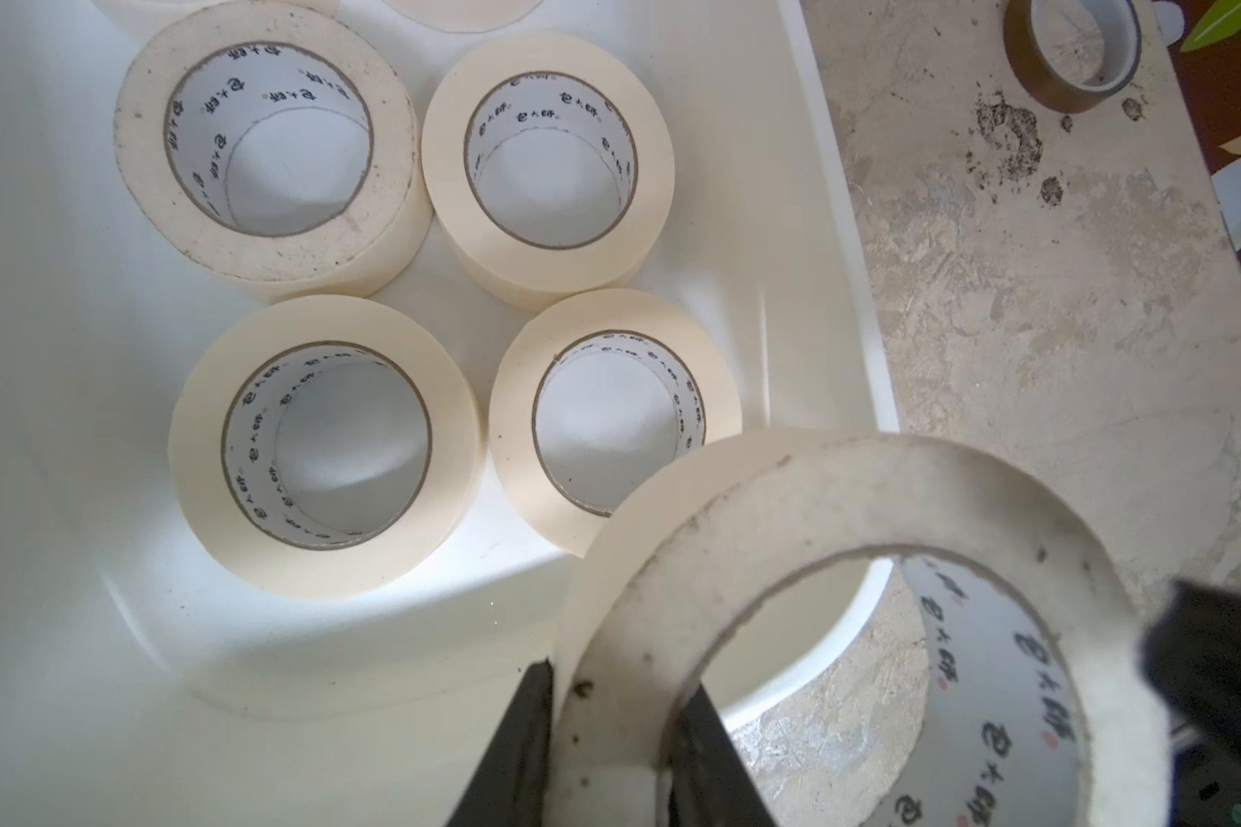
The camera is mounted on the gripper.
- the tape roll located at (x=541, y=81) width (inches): 4.5
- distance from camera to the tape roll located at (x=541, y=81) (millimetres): 228
